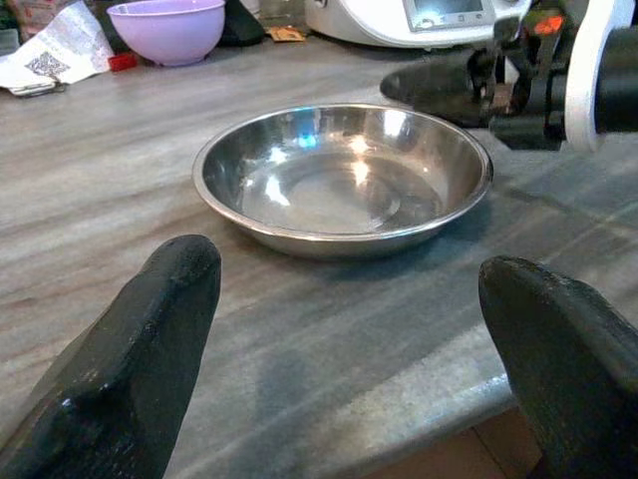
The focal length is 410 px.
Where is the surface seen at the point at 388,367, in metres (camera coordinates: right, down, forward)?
(0.023, 0.045, 0.142)

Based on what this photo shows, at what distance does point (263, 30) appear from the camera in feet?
1.92

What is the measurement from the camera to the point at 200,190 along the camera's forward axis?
184 mm

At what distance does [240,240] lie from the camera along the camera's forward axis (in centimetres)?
20.2

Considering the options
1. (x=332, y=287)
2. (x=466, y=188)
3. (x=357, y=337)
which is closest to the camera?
(x=357, y=337)

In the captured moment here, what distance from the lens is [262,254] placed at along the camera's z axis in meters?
0.19

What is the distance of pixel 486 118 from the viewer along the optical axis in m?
0.22

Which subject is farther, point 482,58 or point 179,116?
point 179,116

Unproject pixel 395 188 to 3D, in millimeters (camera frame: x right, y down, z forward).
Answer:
(43, -30, 238)

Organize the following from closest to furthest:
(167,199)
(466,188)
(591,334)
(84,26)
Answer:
(591,334), (466,188), (167,199), (84,26)

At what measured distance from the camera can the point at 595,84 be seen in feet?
0.55

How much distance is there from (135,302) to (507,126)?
194 millimetres

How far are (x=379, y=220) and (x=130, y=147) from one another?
0.21 m

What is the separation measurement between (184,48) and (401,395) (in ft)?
1.59

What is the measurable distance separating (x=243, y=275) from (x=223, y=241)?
0.03 metres

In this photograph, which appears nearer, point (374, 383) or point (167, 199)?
point (374, 383)

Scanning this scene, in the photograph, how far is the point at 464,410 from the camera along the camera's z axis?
13.0 cm

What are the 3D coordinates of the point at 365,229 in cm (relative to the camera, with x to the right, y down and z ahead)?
(2.2, -0.5, 20.9)

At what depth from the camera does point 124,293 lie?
71 millimetres

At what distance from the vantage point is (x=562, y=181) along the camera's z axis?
242mm

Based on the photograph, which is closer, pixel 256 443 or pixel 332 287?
pixel 256 443

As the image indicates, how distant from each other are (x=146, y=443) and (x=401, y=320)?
0.367 ft

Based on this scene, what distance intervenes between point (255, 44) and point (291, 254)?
0.49 metres
